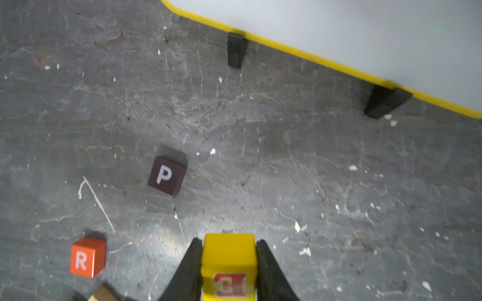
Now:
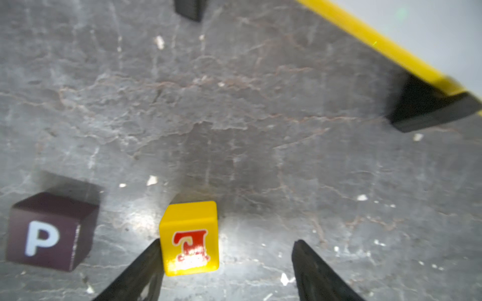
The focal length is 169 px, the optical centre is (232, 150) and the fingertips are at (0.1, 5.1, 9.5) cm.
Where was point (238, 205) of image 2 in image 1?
[262, 168]
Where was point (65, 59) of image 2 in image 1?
[178, 91]
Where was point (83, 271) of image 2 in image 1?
[174, 203]
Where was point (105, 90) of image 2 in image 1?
[193, 104]
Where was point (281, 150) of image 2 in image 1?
[288, 133]
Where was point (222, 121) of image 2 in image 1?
[251, 117]
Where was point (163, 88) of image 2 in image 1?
[220, 102]
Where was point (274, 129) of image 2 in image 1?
[283, 121]
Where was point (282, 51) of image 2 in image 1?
[285, 77]
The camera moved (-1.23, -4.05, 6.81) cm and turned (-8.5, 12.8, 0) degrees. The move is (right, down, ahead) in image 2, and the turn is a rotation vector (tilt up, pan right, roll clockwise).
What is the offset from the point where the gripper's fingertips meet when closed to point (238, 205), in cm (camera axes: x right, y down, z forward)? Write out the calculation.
In image 1: (262, 168)
Lens distortion: small
Without the rotation = (262, 168) rotated by (8.5, -12.8, 0) degrees = (224, 143)
Disparity in y = 143 − 205 = -62 px
Pixels from centre = 143 − 150 = -7 px
Depth = (focal length × move down − pixels from centre × move ahead) ÷ disparity = (169 × (-4.05) − (-7) × 6.81) ÷ (-62) = (-684.45 − (-47.67)) ÷ (-62) = -636.78 ÷ (-62) = 10.3 cm
Right of the camera ≈ 0.4 cm
Down from the camera ≈ 3.1 cm
From the fingertips = (right, down, depth) − fingertips = (0.4, 3.1, 10.3) − (0.1, 5.1, 9.5) = (0.3, -2.0, 0.8) cm
Would closing now pinch that exact spot? no
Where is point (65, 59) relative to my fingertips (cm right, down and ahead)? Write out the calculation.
In image 1: (178, 91)
Lens distortion: small
Without the rotation = (178, 91) rotated by (8.5, -12.8, 0) degrees = (126, 52)
Disparity in x = 126 − 65 = 61 px
Pixels from centre = 126 − 232 = -106 px
Depth = (focal length × move right − pixels from centre × move ahead) ÷ disparity = (169 × (-1.23) − (-106) × 6.81) ÷ 61 = (-207.87 − (-721.86)) ÷ 61 = 513.99 ÷ 61 = 8.4 cm
Right of the camera ≈ -8.3 cm
Down from the camera ≈ -4.3 cm
From the fingertips = (right, down, depth) − fingertips = (-8.3, -4.3, 8.4) − (0.1, 5.1, 9.5) = (-8.4, -9.4, -1.1) cm
Would closing now pinch that exact spot? no
